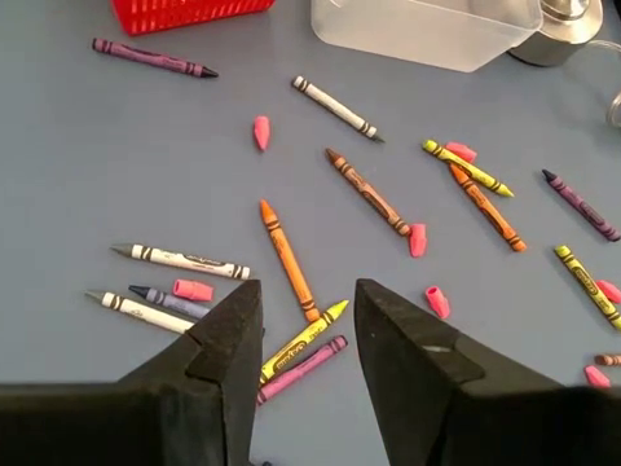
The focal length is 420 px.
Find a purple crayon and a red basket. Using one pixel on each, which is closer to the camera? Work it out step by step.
Purple crayon: at (602, 225), depth ≈ 38.0 cm
Red basket: at (153, 20), depth ≈ 30.8 cm
Depths: 30.8 < 38.0
Closer: red basket
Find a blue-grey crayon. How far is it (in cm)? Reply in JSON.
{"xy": [157, 297], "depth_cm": 26.6}
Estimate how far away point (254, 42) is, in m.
0.345
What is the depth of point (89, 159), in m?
0.285
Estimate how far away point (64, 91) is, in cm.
29.3
